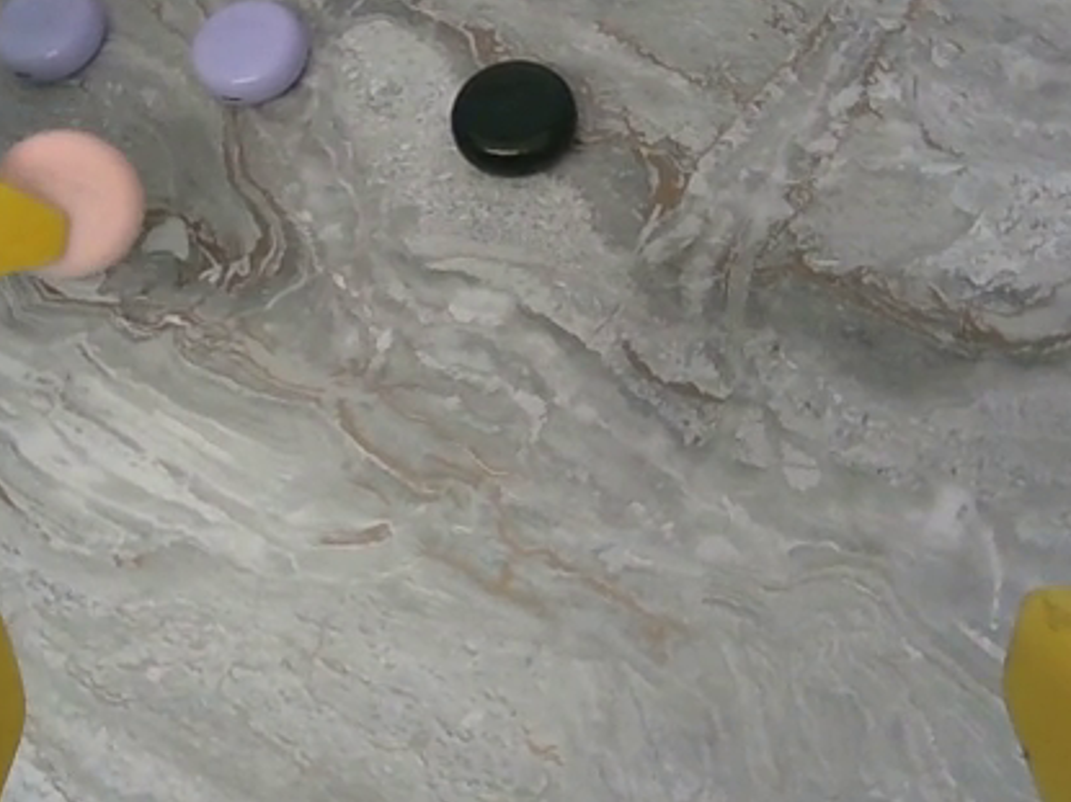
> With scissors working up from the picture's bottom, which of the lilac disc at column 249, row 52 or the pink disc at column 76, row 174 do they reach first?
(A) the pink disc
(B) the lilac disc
(A)
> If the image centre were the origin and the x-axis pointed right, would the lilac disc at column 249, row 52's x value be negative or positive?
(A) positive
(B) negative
(B)
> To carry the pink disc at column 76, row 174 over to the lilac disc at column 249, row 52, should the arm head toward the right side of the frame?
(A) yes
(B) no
(A)
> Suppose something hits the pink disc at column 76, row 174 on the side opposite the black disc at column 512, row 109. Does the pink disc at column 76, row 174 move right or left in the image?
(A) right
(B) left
(A)
